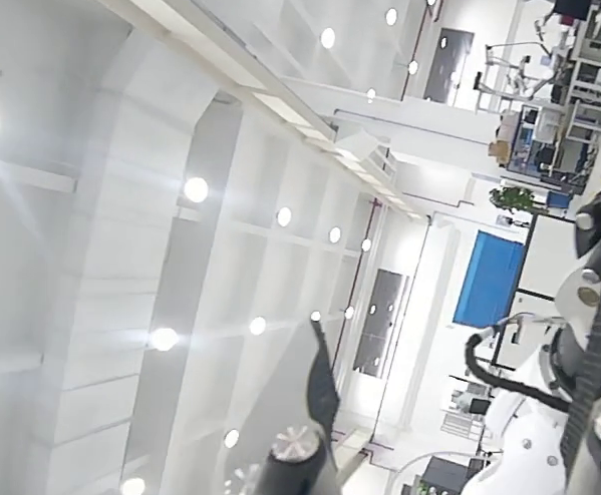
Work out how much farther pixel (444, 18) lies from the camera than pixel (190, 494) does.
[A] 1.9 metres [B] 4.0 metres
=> [A]
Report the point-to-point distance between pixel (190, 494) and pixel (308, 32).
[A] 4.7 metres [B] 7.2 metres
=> [A]
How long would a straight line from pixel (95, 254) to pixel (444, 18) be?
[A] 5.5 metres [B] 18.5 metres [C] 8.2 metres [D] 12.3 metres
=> [A]
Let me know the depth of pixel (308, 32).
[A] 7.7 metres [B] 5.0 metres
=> [B]
